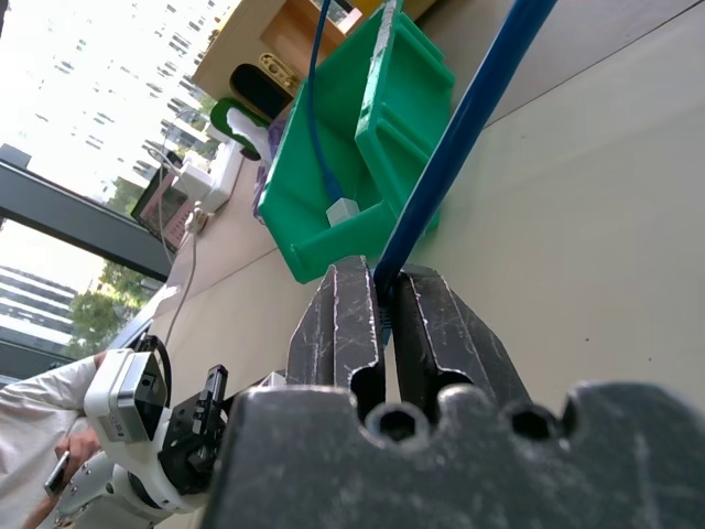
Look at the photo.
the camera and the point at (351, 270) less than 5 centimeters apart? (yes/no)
No.
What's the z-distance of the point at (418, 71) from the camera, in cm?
30.2 centimeters.
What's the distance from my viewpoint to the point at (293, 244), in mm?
329 millimeters.
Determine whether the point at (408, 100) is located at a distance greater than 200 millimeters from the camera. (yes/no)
Yes.
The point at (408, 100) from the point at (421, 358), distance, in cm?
25.4 centimeters.
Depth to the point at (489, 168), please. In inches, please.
10.4 inches.
